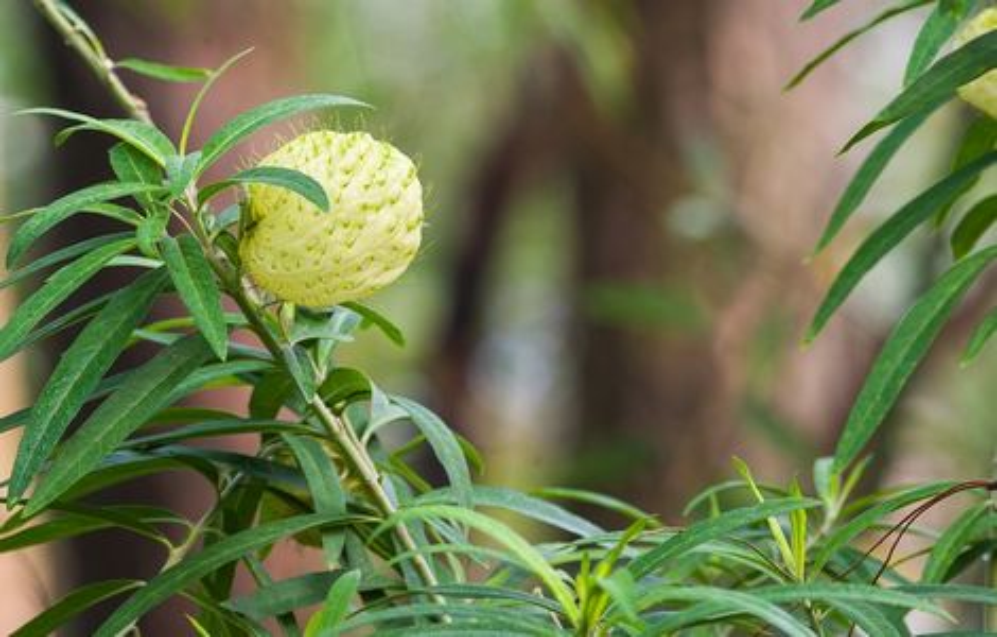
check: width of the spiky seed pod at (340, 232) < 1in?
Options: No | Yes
No

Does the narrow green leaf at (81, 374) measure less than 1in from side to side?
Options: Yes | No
Yes

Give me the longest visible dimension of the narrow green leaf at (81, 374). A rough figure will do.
3in

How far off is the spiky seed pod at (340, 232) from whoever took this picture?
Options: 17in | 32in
32in

